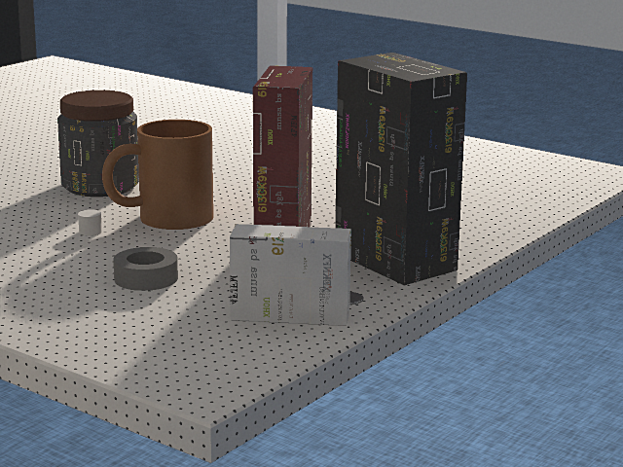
The box seen at 282,147: less than 2 m from camera?

yes

The cap seen at 90,223: less than 0.8 m from camera?

no

The mug seen at 168,174: less than 1.7 m from camera?

yes

The spot at pixel 219,161: less than 2.4 m from camera?

yes

The spot at pixel 415,103: less than 1.5 m from camera?

yes

The spot at pixel 420,47: less than 10 m from camera?

yes

Is the spot at pixel 236,254 more distant from the camera than 0.5 m?

yes

